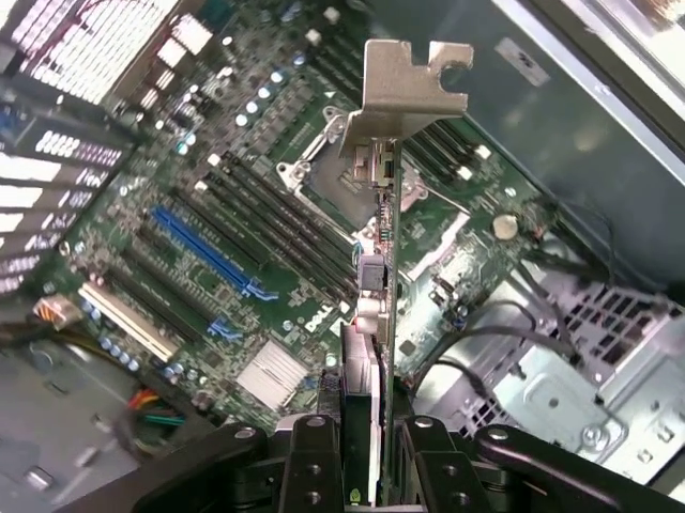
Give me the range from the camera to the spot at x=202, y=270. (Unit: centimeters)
I'd estimate 33.2 cm.

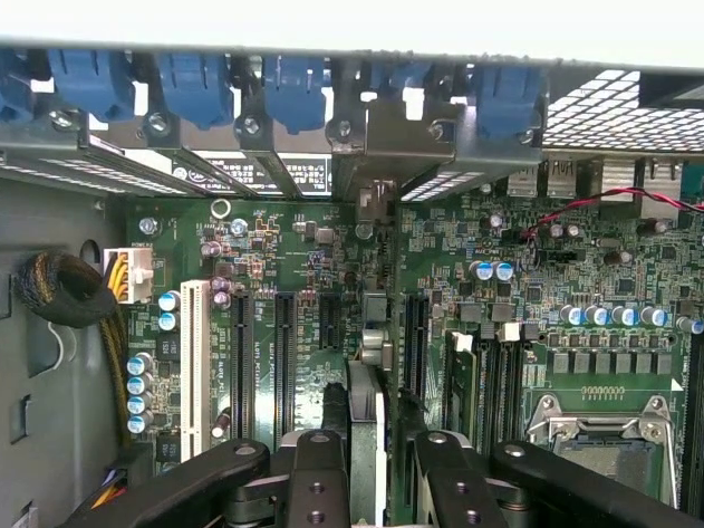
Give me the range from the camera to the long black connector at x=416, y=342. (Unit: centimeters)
I'd estimate 20.3 cm.

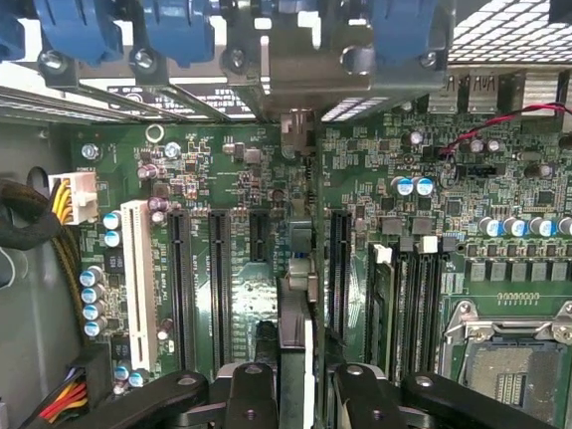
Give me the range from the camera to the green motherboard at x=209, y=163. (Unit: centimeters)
I'd estimate 19.5 cm.

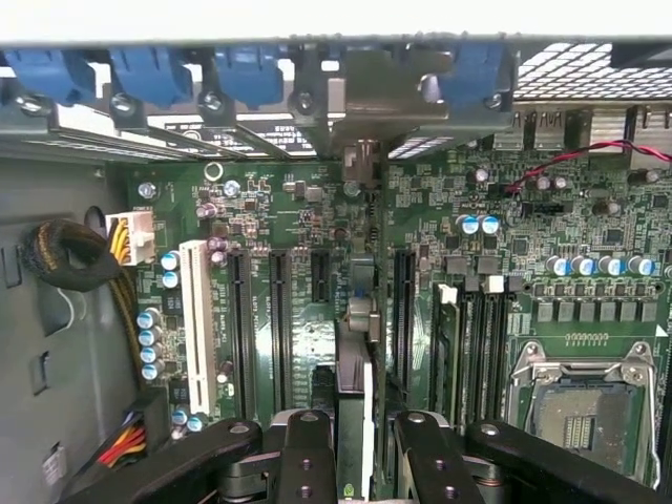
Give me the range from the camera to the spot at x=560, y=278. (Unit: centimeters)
I'd estimate 20.5 cm.

